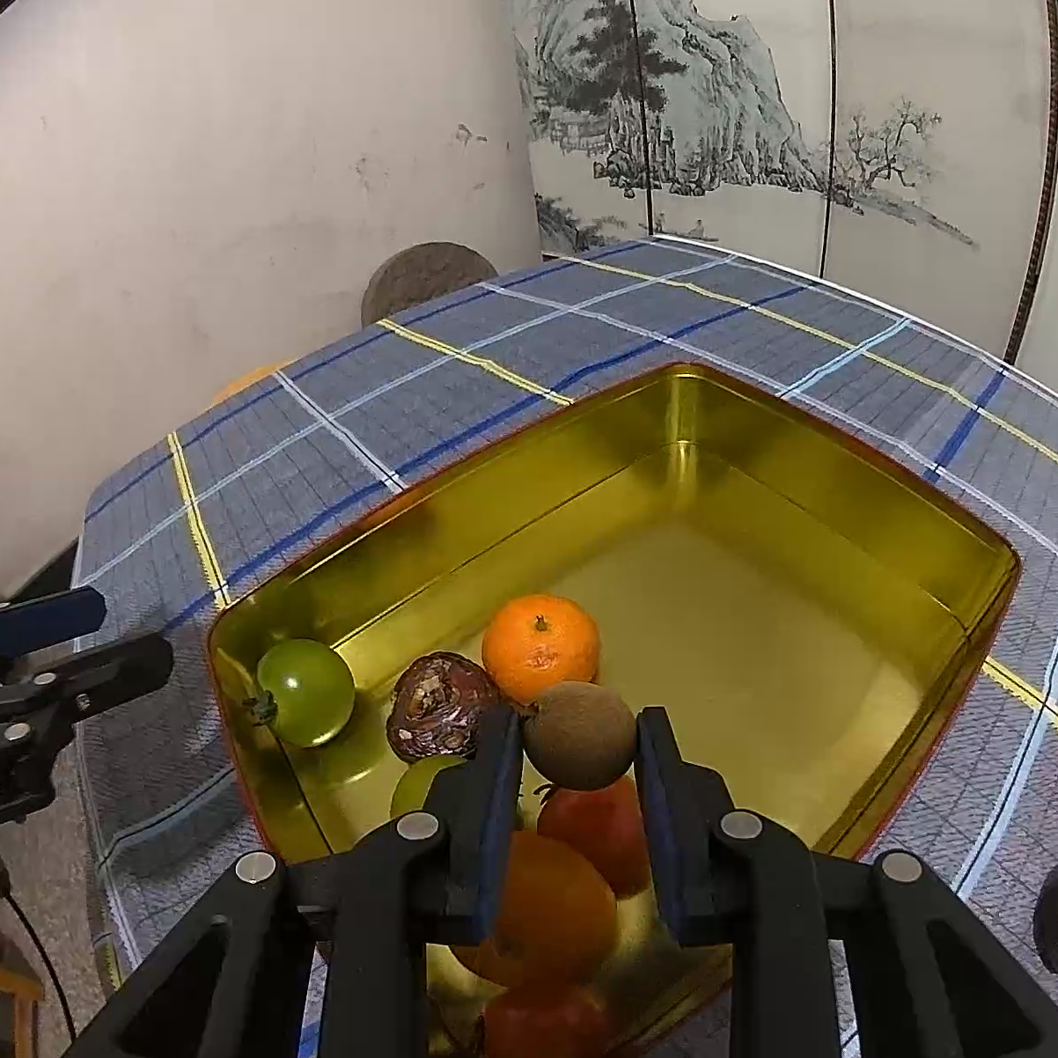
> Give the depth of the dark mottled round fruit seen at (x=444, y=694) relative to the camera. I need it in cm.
15.5 cm
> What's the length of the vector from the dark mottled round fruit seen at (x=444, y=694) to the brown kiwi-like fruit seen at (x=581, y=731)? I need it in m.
0.065 m
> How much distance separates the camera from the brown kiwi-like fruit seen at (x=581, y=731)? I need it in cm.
10.4 cm
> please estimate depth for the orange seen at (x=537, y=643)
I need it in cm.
16.4 cm
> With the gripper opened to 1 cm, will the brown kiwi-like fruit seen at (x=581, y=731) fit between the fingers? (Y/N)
N
